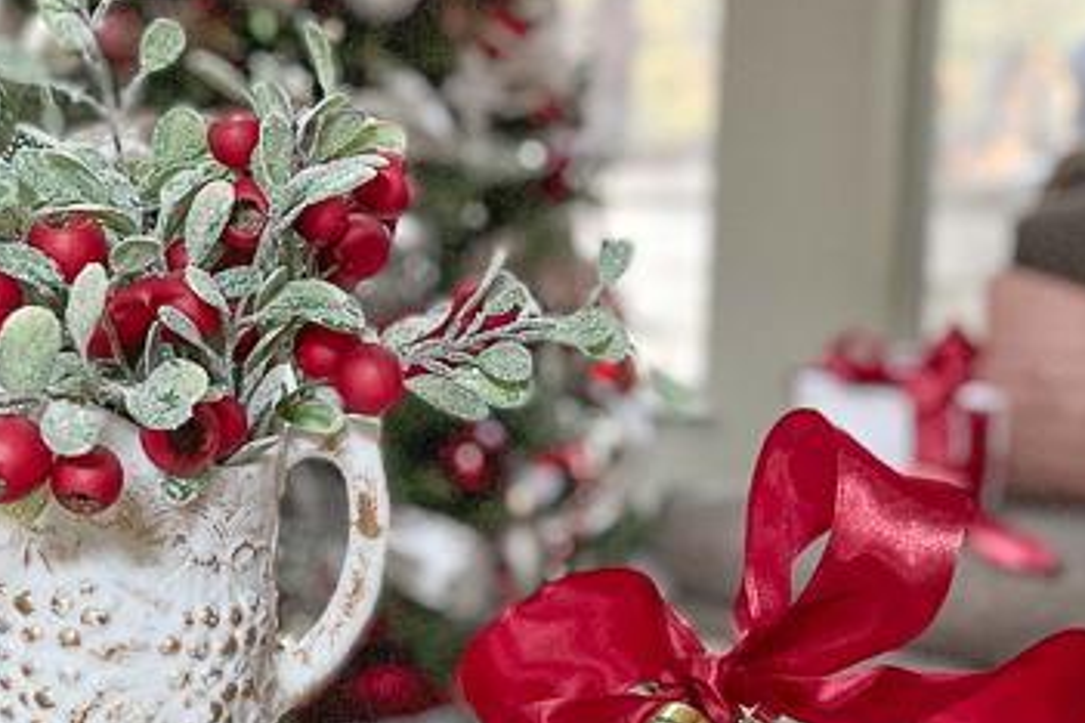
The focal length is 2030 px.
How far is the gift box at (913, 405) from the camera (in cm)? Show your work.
Edges: (795, 401), (1002, 401)
Physical size ≈ 22.3 cm
Size in the image = 1002 − 795 = 207 px
Distance = focal length × physical size / size in the image = 2030 × 22.3 / 207 = 218.7 cm
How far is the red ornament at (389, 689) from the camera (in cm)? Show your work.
Edges: (339, 701), (440, 687)
Physical size ≈ 11.6 cm
Size in the image = √((440 − 339)² + (701 − 687)²) = 102 px
Distance = focal length × physical size / size in the image = 2030 × 11.6 / 102 = 230.9 cm
